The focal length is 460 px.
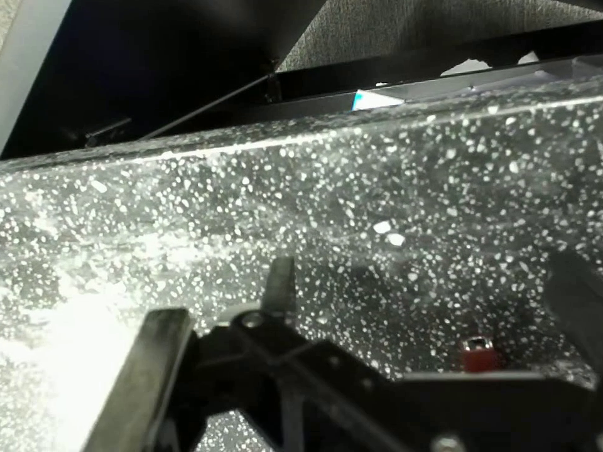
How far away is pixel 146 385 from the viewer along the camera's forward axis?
0.093 meters

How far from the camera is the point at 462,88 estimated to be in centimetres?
50.8

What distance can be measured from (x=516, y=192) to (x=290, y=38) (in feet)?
2.537

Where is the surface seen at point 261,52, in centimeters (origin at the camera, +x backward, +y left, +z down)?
(-72.2, 6.1, -26.9)

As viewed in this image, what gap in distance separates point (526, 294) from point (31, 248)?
0.212 meters

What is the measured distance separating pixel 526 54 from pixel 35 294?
0.841m

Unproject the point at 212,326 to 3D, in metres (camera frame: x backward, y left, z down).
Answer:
(-0.213, 0.040, 0.046)

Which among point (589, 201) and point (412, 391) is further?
point (589, 201)

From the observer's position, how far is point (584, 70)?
446mm

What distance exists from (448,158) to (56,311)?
7.55 inches

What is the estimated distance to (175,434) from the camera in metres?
0.082

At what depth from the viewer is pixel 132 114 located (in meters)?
0.380

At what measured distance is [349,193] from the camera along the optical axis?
6.90 inches

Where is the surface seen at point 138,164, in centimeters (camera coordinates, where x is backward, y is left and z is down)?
(-18.8, 6.4, -2.4)

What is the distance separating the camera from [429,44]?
0.941 meters

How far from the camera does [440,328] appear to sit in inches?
7.51

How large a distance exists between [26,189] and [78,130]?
4.60 inches

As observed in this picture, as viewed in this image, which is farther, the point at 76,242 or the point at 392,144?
the point at 76,242

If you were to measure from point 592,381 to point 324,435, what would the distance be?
14.9cm

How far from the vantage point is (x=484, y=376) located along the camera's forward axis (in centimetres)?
9.6

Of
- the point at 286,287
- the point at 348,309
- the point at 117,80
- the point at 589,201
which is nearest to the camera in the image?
the point at 286,287

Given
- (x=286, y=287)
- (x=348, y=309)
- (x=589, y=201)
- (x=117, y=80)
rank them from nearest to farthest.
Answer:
(x=286, y=287), (x=589, y=201), (x=348, y=309), (x=117, y=80)

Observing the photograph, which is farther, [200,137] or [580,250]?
[200,137]
